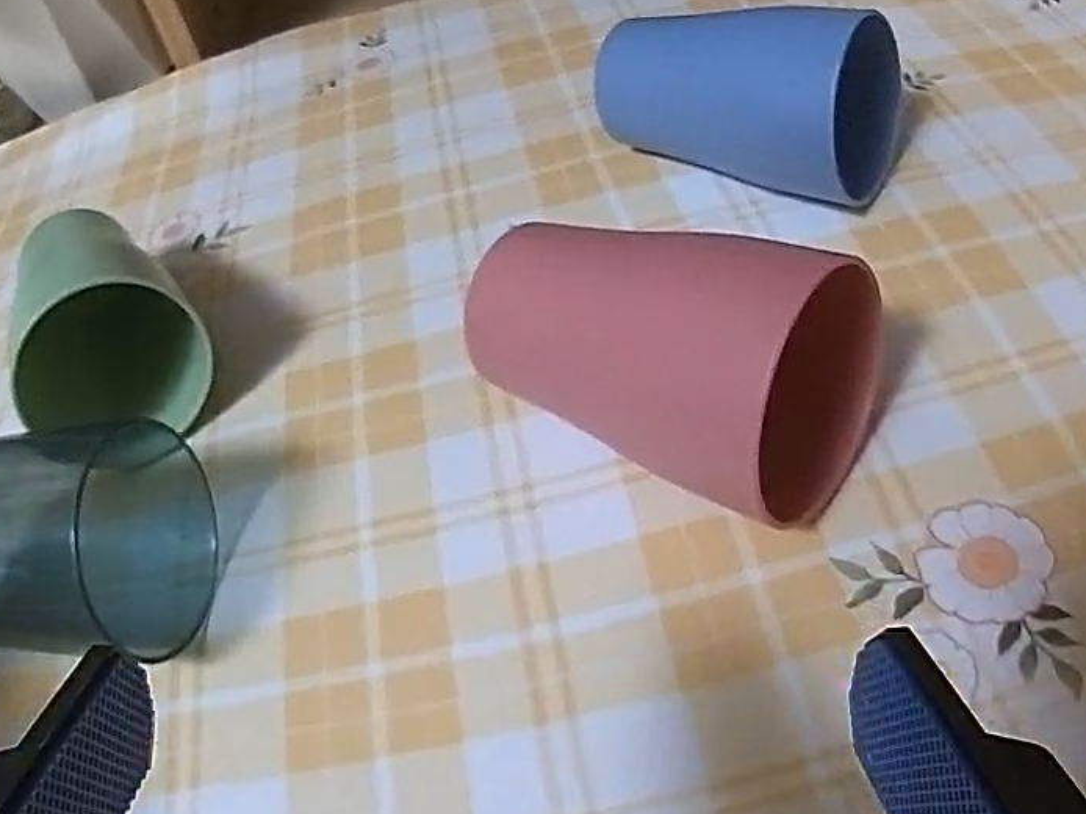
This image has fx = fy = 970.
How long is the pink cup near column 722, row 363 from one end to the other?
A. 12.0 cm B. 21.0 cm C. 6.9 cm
A
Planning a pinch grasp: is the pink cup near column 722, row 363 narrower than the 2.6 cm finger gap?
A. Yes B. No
B
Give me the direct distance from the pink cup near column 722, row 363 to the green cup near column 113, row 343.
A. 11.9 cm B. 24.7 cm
B
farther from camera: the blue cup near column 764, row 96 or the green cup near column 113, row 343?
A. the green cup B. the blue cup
A
